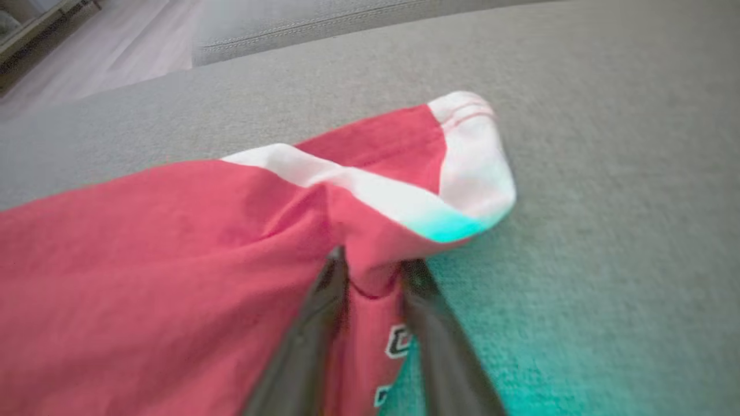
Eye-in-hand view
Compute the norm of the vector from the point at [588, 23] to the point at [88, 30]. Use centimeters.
292.6 centimeters
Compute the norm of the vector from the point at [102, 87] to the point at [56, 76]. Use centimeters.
63.8 centimeters
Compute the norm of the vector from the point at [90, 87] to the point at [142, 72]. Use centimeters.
29.7 centimeters
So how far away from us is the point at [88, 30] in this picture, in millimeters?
1820 millimeters
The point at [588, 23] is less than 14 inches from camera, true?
Yes
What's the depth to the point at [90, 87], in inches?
49.7 inches
